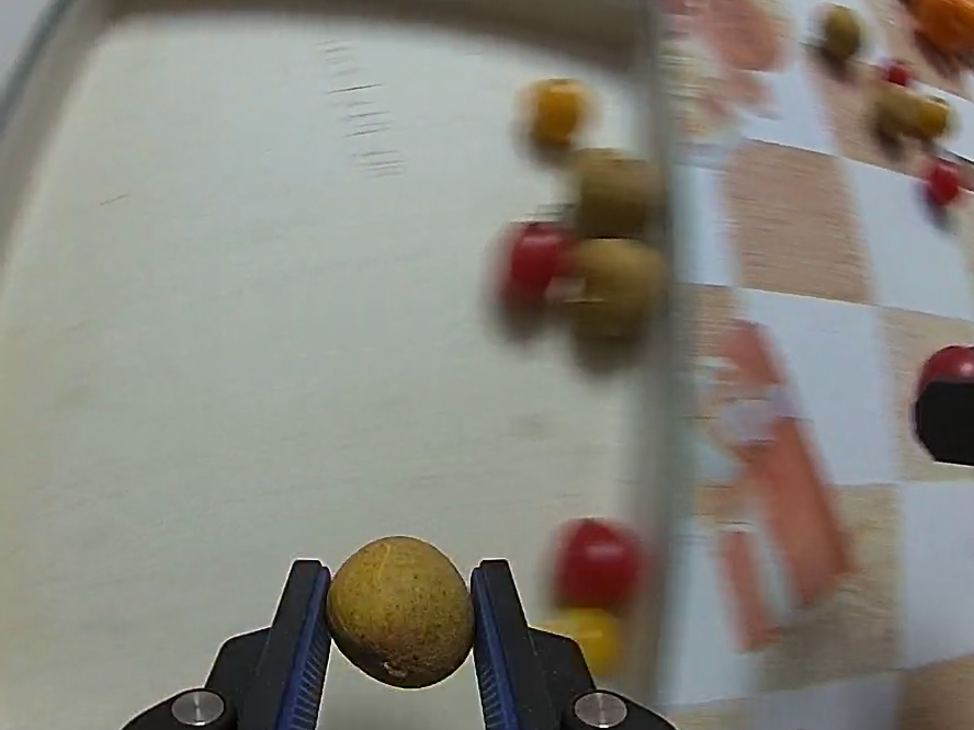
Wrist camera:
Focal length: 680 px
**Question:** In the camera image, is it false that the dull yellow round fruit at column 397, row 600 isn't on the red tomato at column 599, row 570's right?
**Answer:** No

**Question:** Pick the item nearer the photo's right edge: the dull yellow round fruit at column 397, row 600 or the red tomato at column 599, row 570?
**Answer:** The red tomato

